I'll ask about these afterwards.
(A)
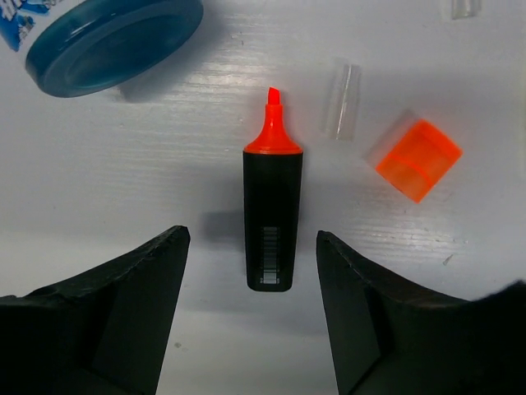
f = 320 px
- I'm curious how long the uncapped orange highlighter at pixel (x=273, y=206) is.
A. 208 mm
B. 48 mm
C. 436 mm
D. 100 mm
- D
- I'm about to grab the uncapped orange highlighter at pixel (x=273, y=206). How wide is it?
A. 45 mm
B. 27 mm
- B
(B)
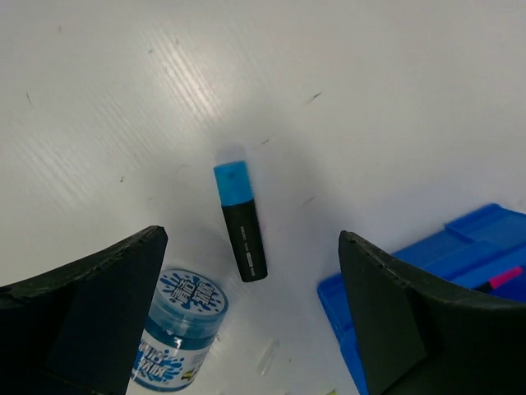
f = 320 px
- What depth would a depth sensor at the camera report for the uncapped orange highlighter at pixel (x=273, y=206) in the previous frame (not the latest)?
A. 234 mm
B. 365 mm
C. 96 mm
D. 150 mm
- D
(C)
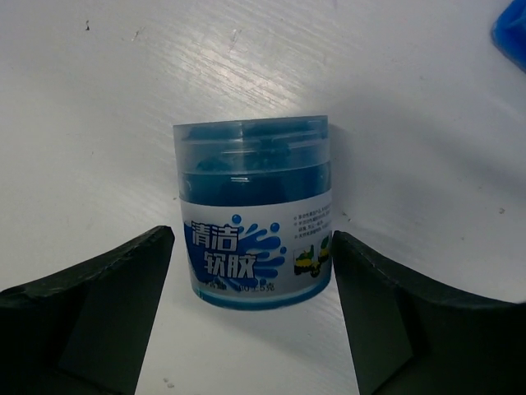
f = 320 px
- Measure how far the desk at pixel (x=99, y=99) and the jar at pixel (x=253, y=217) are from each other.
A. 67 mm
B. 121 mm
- B
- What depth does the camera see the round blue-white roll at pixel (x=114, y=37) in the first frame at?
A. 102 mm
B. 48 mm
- A
